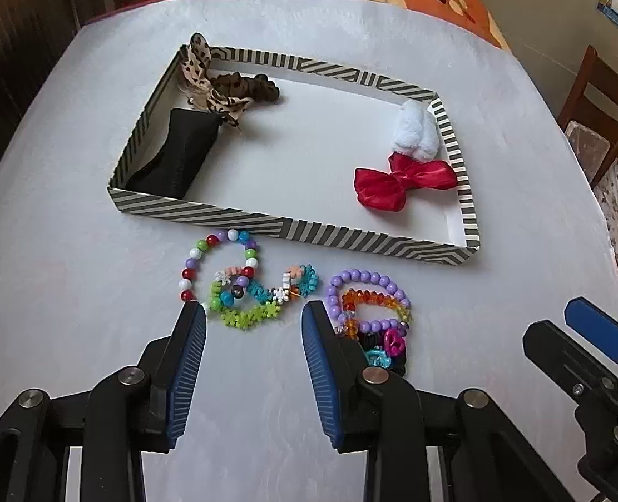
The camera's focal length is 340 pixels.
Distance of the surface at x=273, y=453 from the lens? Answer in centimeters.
The camera is 21.6 centimeters from the surface at x=273, y=453.
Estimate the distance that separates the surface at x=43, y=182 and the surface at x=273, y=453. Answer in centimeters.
I'd say 32.2 centimeters.
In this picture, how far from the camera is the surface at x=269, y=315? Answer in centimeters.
25.2 centimeters from the camera.
